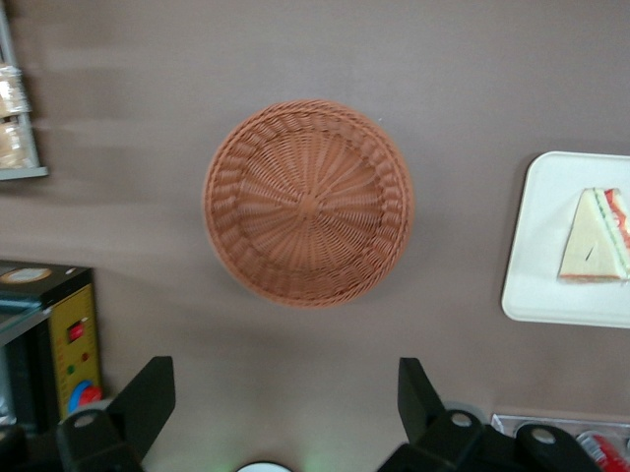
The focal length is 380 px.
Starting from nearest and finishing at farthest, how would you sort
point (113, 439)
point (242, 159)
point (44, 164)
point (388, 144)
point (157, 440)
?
point (113, 439) → point (388, 144) → point (242, 159) → point (44, 164) → point (157, 440)

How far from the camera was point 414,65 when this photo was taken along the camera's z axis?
1.735ft

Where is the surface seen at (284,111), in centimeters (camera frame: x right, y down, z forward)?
(-4.3, -17.0, 49.9)

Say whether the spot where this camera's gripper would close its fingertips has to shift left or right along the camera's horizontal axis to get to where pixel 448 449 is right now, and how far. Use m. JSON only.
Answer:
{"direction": "right", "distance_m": 0.044}

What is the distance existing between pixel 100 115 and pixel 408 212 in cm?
47.1

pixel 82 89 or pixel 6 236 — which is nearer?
pixel 82 89

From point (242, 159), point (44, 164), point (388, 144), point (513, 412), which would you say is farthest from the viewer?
point (513, 412)

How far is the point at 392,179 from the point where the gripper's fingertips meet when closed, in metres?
0.402

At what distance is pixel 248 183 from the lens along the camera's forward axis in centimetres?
56.7

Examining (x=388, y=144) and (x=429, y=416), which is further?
(x=388, y=144)

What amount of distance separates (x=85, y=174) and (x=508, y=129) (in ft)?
2.091

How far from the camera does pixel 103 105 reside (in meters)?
0.559

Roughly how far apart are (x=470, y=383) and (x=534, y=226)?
0.941 feet

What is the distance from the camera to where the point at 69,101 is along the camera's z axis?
1.835 ft

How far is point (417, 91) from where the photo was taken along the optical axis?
21.17 inches

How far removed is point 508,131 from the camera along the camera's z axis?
546 mm

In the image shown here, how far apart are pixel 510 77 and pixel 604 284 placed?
1.168ft

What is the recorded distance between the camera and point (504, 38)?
0.516 metres

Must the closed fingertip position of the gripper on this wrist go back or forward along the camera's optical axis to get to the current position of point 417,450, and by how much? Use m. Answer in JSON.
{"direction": "back", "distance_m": 0.077}

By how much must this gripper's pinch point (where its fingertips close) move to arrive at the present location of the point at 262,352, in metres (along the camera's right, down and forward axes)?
(-0.083, 0.139, 0.490)

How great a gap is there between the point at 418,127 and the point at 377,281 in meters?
0.231

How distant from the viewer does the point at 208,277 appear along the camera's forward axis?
2.042 ft

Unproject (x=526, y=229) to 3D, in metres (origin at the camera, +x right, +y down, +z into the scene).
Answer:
(0.317, -0.018, 0.578)

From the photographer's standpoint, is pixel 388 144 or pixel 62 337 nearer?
pixel 388 144

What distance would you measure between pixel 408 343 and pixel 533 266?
23.1cm

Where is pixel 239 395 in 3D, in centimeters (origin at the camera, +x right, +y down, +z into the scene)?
(-13.9, 27.6, 67.8)

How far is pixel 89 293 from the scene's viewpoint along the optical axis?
0.616 metres
